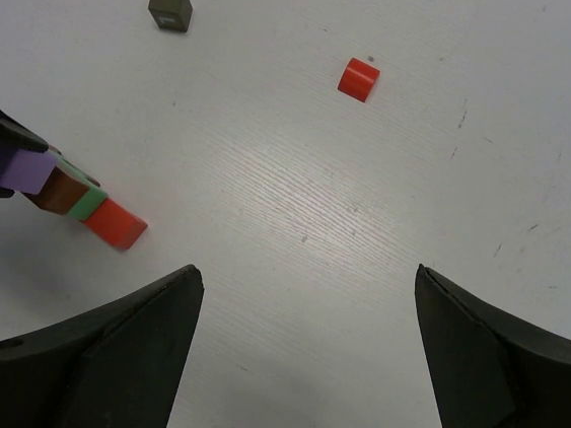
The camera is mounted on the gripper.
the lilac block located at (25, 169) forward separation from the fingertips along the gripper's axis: 10.9 centimeters
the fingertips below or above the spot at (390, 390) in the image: above
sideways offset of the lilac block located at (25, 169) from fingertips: left by 18.8 centimeters
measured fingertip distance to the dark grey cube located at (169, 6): 34.8 centimeters
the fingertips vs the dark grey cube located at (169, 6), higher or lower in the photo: lower
